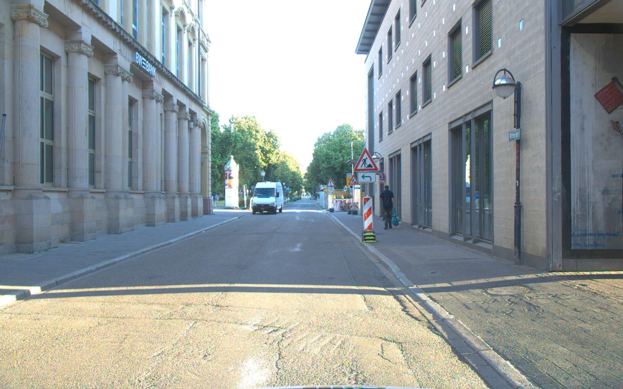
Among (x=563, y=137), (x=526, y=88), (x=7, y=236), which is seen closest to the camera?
(x=563, y=137)

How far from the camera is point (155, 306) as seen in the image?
7446 millimetres

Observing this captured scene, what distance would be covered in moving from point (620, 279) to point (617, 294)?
4.28 ft

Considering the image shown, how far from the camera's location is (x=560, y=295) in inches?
294

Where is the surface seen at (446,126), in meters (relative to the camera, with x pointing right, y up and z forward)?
(4.02, 1.92, 16.24)

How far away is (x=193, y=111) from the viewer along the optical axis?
32.1 meters

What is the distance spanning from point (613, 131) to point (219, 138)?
227 feet

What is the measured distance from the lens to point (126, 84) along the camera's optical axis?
795 inches

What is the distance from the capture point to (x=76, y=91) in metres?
16.3

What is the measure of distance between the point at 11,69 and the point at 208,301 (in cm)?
942

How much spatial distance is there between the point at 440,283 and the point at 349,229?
46.3 ft

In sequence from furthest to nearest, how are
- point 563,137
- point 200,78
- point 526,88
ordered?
point 200,78 > point 526,88 > point 563,137

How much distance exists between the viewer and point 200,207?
33281 mm

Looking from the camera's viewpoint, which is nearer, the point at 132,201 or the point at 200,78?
the point at 132,201

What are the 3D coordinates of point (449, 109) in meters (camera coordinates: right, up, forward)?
(4.03, 2.36, 15.86)

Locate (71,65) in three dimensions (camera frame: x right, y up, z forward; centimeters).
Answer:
(-761, 372, 1625)

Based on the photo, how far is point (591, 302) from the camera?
22.6 ft

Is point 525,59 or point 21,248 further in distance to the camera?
point 21,248

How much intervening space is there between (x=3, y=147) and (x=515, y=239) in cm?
1061

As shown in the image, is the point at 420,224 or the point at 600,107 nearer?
the point at 600,107

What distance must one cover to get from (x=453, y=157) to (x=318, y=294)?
354 inches

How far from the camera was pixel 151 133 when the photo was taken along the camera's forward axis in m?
23.8

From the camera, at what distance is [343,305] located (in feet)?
24.5
